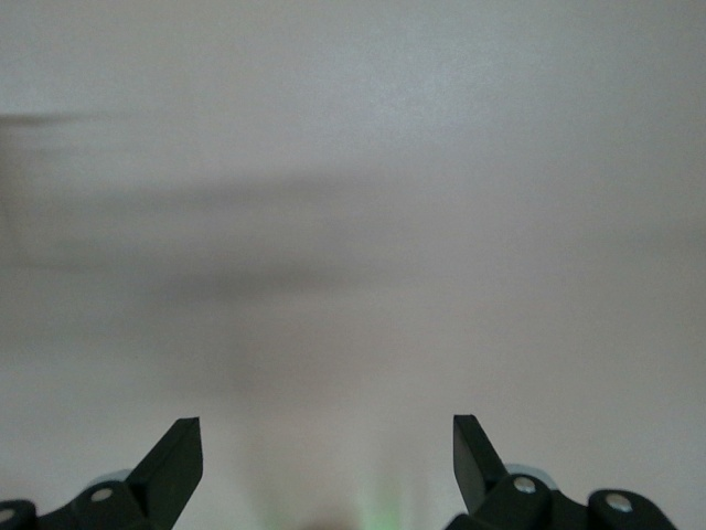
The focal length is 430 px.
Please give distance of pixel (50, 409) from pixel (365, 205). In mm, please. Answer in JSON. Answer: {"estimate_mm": 517}
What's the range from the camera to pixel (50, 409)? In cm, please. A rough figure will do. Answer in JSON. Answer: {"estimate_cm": 58}
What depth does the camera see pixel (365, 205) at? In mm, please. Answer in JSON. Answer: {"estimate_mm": 504}
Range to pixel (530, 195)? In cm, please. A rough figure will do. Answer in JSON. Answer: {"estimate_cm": 50}
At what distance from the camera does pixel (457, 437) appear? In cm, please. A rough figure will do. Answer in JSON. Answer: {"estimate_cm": 14}
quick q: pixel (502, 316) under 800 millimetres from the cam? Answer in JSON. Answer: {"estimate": true}
